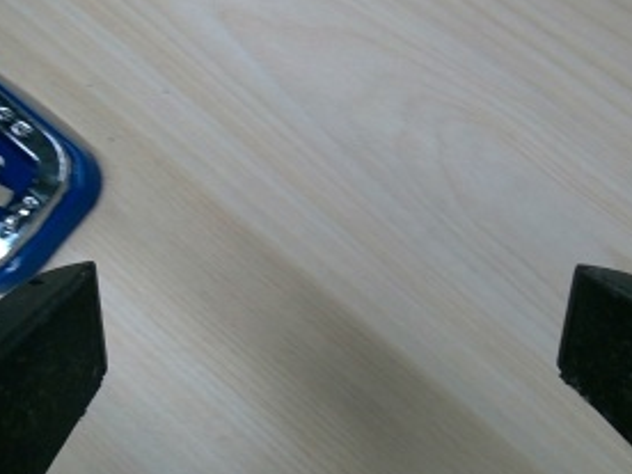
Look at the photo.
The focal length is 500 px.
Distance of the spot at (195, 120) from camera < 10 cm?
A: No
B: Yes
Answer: A
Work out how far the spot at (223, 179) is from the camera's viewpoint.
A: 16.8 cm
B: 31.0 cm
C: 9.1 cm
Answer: A
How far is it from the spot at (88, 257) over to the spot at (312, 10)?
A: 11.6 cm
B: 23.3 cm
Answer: A
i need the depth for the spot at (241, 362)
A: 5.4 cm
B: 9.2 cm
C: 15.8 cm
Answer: C
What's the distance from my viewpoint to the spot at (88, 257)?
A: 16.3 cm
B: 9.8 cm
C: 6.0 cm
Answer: A
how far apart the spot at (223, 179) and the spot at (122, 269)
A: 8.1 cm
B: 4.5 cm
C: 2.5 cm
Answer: B
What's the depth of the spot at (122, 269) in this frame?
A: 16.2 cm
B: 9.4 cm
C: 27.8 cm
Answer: A
